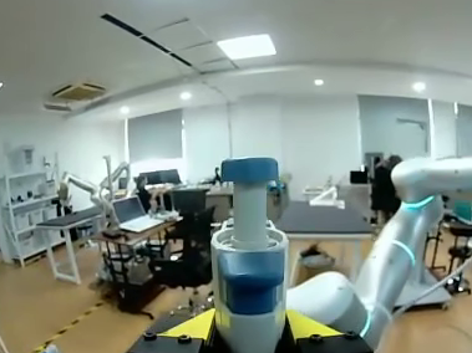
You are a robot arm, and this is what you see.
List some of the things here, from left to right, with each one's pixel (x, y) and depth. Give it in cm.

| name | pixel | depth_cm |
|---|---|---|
| laptop | [131, 215] | 228.6 |
| computer monitor | [131, 208] | 231.5 |
| computer monitor | [171, 177] | 551.9 |
| computer monitor | [184, 200] | 381.4 |
| black office chair | [191, 266] | 172.8 |
| gray top table | [300, 220] | 206.1 |
| computer monitor | [356, 177] | 465.5 |

